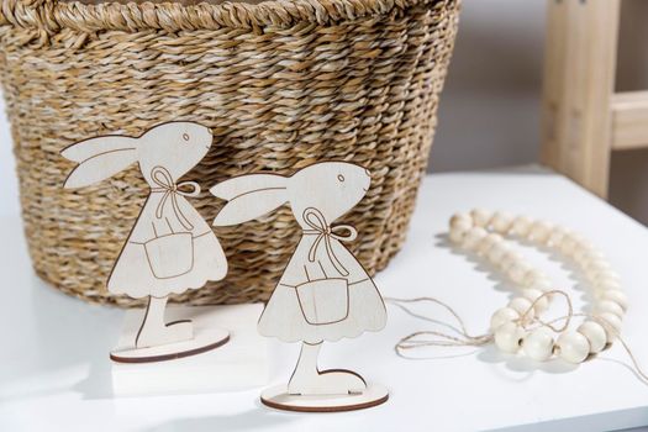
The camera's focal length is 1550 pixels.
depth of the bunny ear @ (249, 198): 1.21 m
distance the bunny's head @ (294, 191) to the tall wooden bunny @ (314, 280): 0.07 m
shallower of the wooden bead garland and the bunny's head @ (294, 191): the bunny's head
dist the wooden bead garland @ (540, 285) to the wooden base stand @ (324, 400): 0.28 m
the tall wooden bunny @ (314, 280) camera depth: 1.19 m
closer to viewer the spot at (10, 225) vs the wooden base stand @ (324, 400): the wooden base stand @ (324, 400)
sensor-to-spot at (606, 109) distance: 1.70 m
